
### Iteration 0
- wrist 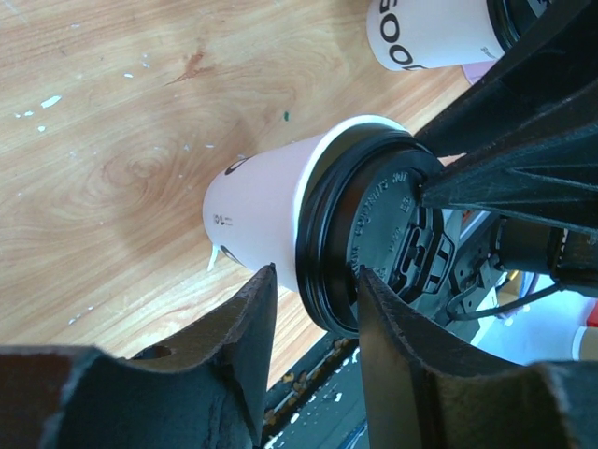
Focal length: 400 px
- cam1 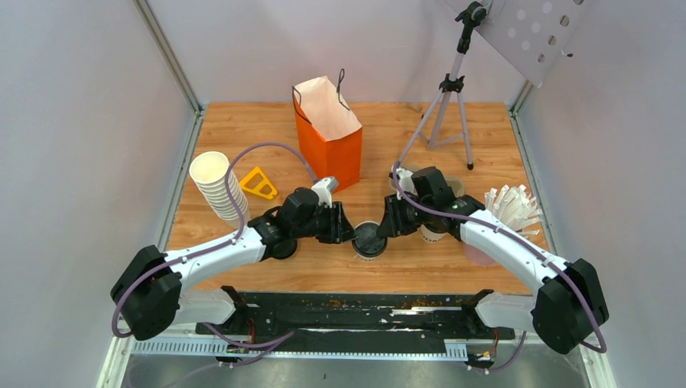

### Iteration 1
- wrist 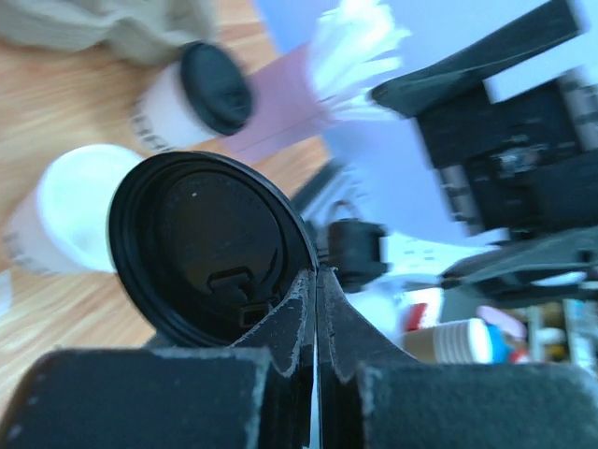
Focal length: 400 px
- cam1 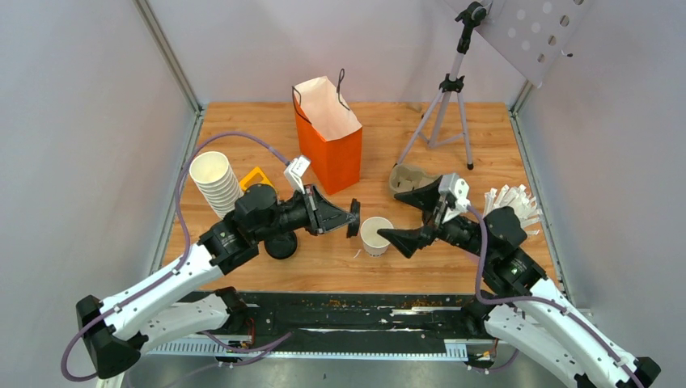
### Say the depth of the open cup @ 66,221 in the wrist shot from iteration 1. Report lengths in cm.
26.0cm

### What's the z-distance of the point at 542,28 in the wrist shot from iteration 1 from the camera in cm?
20.3cm

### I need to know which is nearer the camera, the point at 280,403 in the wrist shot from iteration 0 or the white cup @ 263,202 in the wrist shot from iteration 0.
the white cup @ 263,202 in the wrist shot from iteration 0

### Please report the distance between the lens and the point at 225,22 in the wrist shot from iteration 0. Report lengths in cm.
23.9cm

